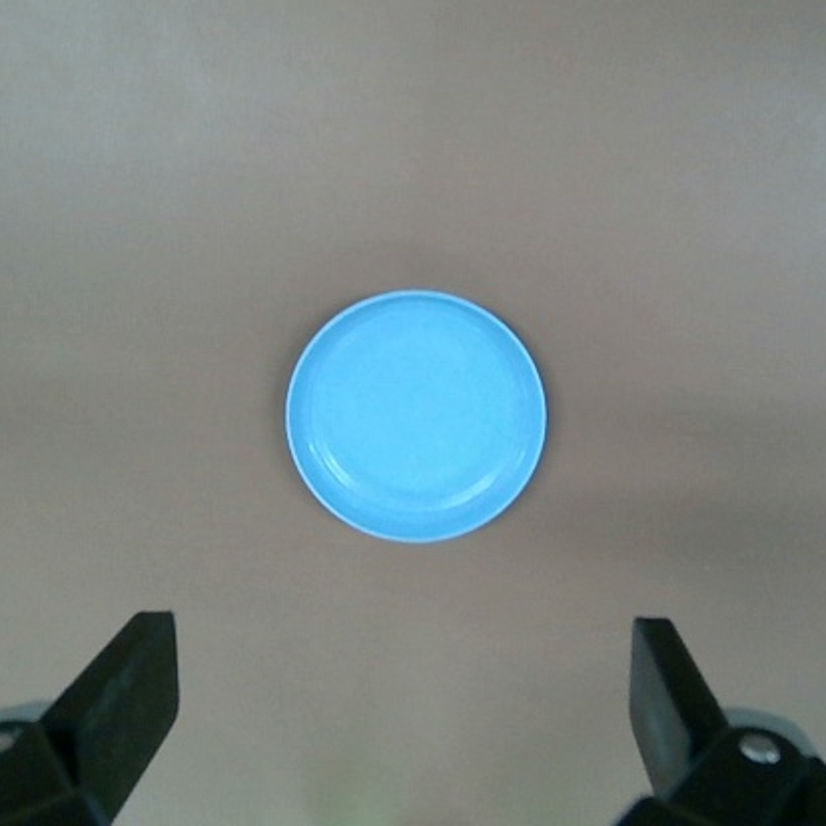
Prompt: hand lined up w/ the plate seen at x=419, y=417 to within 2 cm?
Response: no

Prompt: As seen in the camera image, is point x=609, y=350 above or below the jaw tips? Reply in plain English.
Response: In the camera image, point x=609, y=350 is above the jaw tips.

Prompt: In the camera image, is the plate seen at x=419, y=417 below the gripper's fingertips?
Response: No.

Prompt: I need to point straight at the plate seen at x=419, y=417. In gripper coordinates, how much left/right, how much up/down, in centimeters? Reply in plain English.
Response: The in-plane displacement from the gripper axis to the plate seen at x=419, y=417 amounts to 1.8 cm left and 4.5 cm down.

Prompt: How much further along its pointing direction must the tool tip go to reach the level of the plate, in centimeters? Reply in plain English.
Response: For the fingertips to be even with the plate, the arm must advance 44.1 cm.

